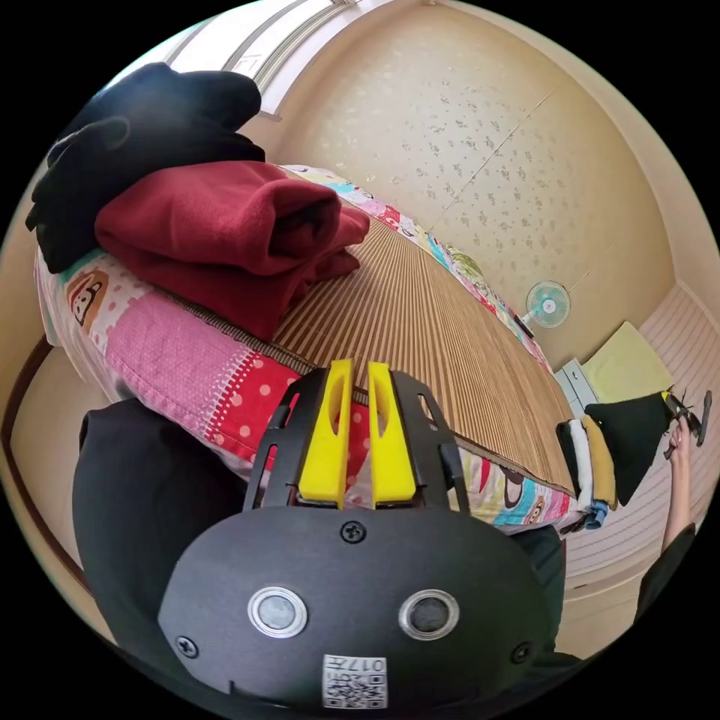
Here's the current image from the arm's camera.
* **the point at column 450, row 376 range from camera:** 36.8 cm
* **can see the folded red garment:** Yes
